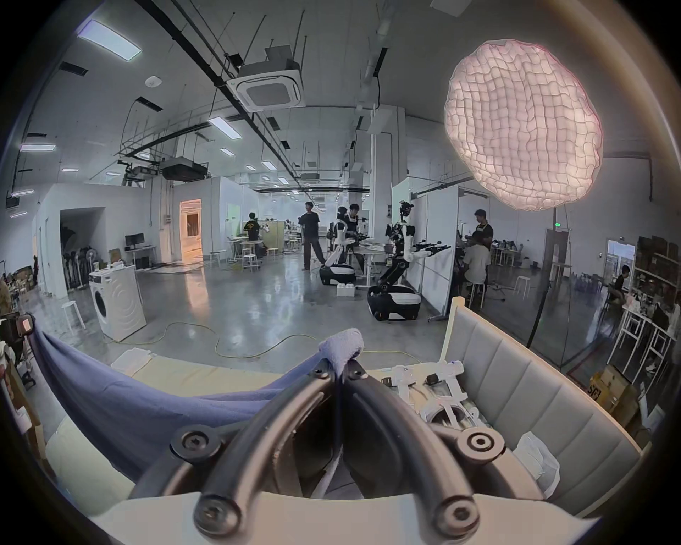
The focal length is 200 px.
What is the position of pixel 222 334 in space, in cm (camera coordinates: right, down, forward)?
(-139.4, 72.2, 204.7)

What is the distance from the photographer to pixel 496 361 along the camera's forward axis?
563 mm

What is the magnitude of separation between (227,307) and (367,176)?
6.005 meters

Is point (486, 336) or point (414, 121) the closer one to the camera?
point (486, 336)

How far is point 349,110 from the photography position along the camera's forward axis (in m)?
4.877

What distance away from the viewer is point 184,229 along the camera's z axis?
5.741m

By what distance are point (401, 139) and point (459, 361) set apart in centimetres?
627.1

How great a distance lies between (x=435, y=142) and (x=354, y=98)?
3157 mm

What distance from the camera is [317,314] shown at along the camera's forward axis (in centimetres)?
272.6

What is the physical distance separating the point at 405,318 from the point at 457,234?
49.48 inches

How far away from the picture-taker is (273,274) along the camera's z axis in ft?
15.381

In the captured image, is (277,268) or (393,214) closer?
(393,214)

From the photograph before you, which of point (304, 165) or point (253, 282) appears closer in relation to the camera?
point (253, 282)

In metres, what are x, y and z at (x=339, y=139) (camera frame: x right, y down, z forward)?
(-0.054, -4.848, 6.301)

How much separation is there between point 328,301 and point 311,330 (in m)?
0.926

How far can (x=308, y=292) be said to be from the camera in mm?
3638

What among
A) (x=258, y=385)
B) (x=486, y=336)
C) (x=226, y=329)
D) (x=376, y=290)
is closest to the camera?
(x=486, y=336)

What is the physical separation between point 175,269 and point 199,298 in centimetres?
314.3

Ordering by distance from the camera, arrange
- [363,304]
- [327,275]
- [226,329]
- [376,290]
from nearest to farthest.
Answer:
1. [226,329]
2. [376,290]
3. [363,304]
4. [327,275]

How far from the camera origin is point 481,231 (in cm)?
295.2

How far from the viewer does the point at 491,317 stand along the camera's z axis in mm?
2537

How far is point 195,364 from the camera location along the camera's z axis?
85.8 centimetres

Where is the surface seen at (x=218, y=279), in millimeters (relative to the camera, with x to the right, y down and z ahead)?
(-2880, 156, 4201)
